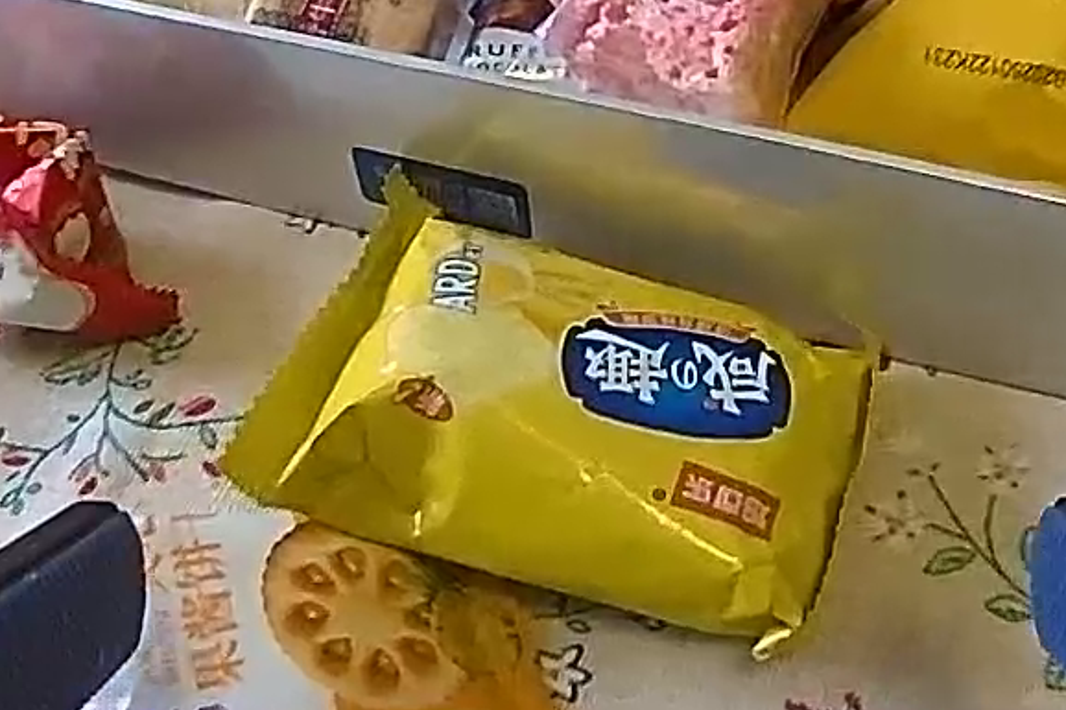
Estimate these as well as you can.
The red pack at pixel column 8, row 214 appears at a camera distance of 22 cm.
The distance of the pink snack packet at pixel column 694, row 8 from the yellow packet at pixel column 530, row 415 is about 7 cm.
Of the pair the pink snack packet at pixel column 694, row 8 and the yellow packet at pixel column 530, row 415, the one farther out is the pink snack packet.
